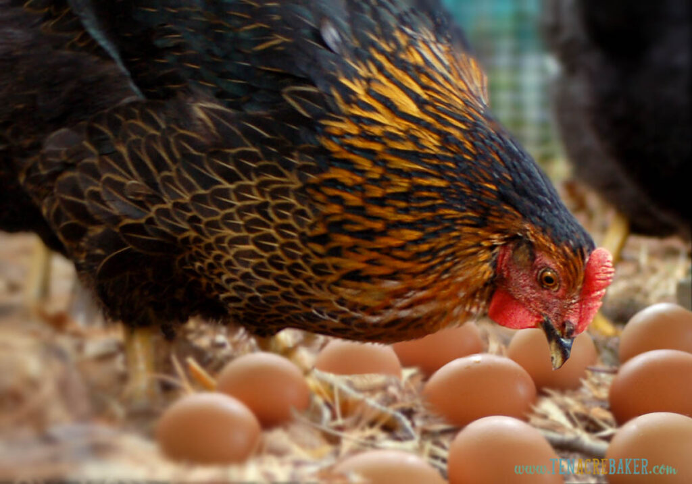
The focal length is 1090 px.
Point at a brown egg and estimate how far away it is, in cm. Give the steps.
Position in the image: (480, 389)
Endpoints: (423, 392), (535, 387)
Size in the image = √((535 − 423)² + (392 − 387)²) = 112 px
Physical size ≈ 5.3 cm
Depth = focal length × physical size ÷ size in the image = 1090 × 5.3 ÷ 112 = 51.6 cm
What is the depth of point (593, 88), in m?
0.740
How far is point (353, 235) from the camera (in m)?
0.476
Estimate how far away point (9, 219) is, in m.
0.539
